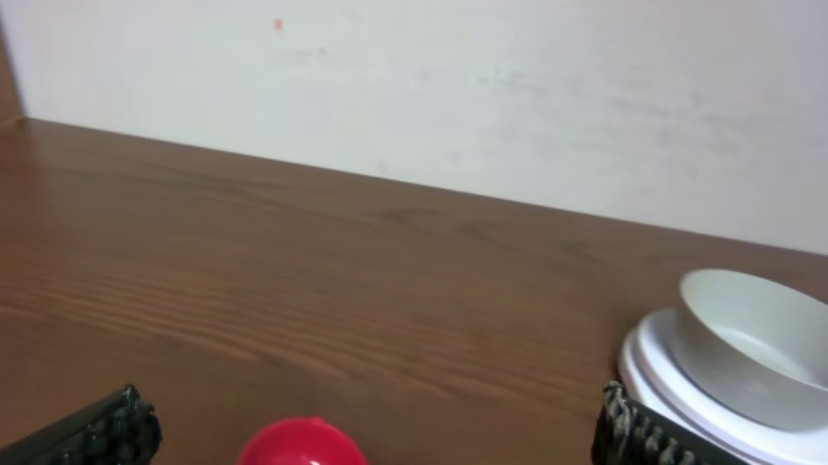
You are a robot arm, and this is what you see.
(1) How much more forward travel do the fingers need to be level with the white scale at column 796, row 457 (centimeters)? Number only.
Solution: 12.4
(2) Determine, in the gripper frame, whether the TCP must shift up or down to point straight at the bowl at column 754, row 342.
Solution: down
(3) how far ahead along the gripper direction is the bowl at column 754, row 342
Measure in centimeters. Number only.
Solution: 21.4
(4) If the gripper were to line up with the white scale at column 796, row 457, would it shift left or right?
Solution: right
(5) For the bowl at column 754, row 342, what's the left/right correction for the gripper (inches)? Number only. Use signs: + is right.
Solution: +11.1
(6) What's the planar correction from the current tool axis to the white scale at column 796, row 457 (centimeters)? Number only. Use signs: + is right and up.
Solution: +24.6, -15.4
